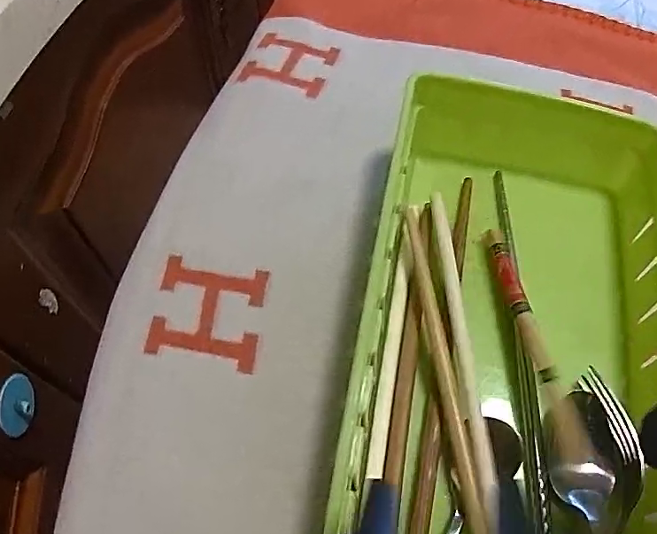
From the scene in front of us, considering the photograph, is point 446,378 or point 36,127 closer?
point 446,378

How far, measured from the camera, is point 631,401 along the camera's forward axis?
0.606 feet

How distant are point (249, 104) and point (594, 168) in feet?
0.57

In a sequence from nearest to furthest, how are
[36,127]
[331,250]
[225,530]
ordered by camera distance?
[225,530] < [331,250] < [36,127]

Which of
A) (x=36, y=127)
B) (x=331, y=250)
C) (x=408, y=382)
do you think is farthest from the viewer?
(x=36, y=127)

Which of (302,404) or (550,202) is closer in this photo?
(302,404)

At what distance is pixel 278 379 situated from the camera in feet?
0.67

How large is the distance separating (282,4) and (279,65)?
0.195 ft

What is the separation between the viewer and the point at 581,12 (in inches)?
12.92

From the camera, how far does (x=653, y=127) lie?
0.685ft

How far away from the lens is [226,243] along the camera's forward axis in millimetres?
233

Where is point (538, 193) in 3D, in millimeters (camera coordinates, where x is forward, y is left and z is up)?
(244, -98, 37)

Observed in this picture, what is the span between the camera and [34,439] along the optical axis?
0.29 metres

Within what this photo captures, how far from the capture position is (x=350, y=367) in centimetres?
20.5

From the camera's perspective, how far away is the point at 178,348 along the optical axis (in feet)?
0.69

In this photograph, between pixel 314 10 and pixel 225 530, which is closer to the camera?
pixel 225 530

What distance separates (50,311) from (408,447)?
24.9 centimetres

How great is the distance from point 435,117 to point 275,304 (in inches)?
4.27

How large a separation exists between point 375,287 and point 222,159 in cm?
11.9

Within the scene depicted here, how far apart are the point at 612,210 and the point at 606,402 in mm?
105

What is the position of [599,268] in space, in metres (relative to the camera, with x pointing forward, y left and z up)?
(0.222, -0.119, 0.002)

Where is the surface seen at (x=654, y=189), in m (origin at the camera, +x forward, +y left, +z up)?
(0.204, -0.138, 0.038)

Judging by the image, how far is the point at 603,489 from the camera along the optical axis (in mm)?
161
